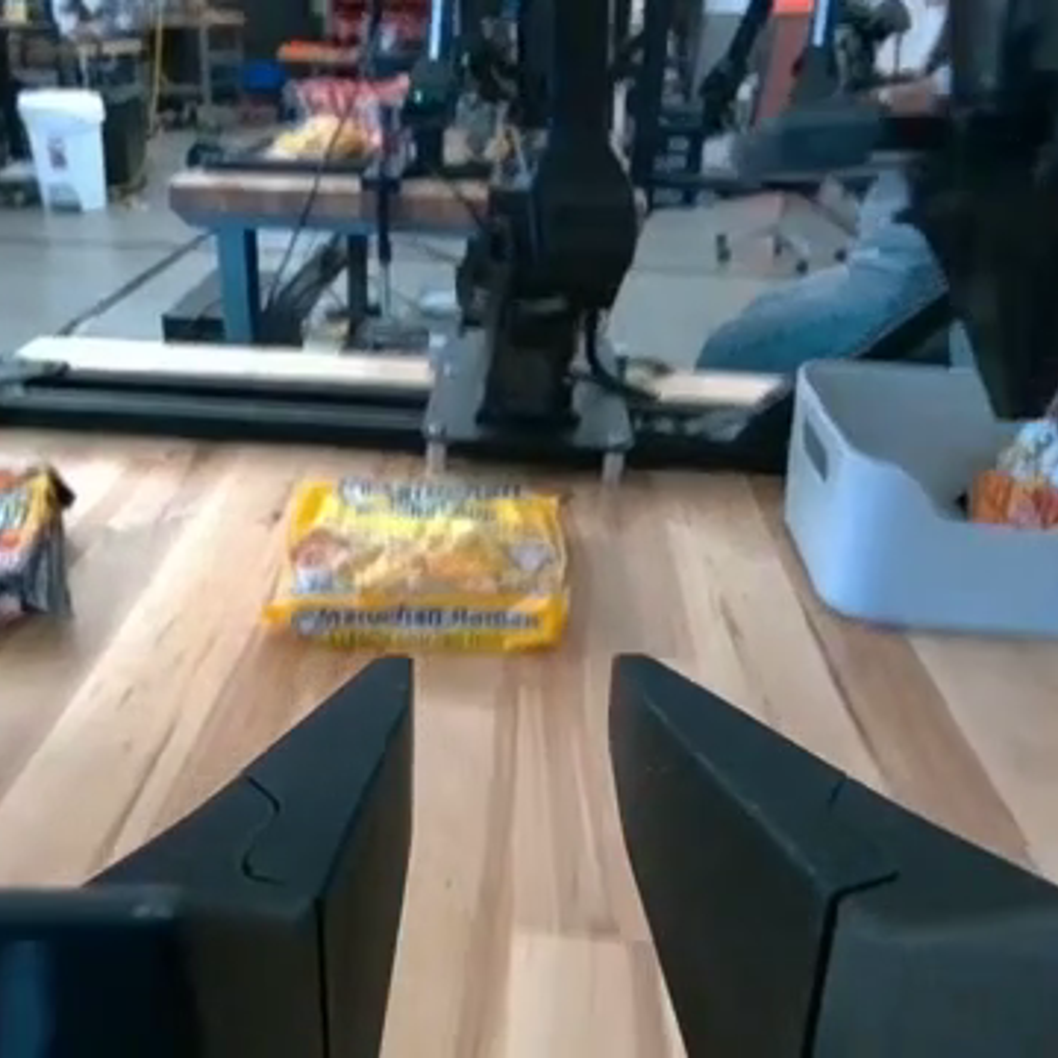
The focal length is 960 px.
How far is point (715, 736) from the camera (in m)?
0.08
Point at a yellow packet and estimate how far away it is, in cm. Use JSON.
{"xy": [427, 562], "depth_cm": 42.2}
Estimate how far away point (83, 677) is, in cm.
39.5
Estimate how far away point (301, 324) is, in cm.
213.8
